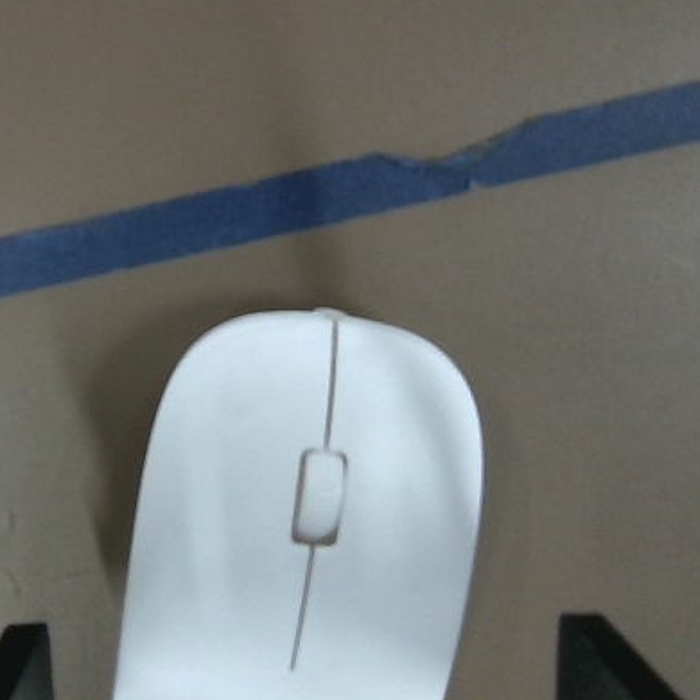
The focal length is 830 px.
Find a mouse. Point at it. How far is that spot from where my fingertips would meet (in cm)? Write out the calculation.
Where the fingertips would meet: at (300, 641), depth ≈ 16.0 cm
Mouse: at (307, 519), depth ≈ 13.7 cm
Forward = object depth − fingertip depth = 13.7 − 16.0 = -2.3 cm
Right of the fingertips ≈ 0.0 cm
Down from the fingertips ≈ -2.9 cm
Total distance = √(forward² + right² + down²) = √((-2.3)² + 0.0² + (-2.9)²) = 3.7 cm
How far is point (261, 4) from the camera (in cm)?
12.9
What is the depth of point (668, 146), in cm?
14.0
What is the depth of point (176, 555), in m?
0.137
